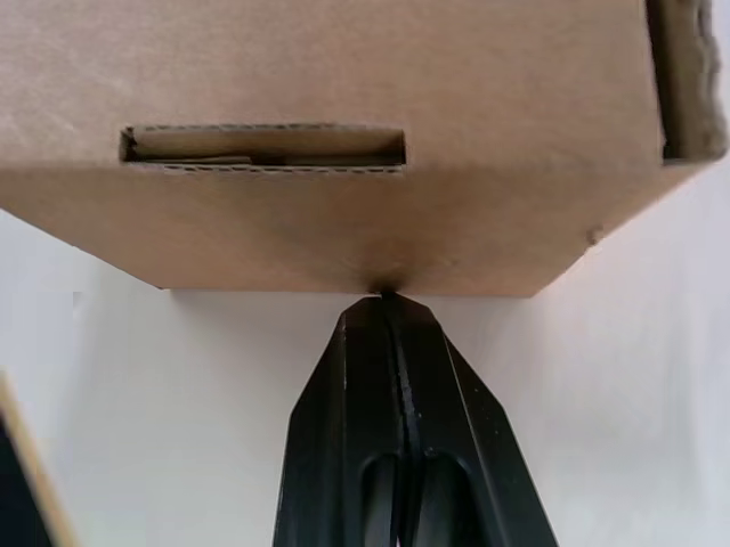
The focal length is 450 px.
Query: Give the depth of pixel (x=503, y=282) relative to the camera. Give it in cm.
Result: 8.9 cm
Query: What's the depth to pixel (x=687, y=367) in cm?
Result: 9.4 cm
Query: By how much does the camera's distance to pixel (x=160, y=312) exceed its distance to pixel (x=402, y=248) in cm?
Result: 3.8 cm
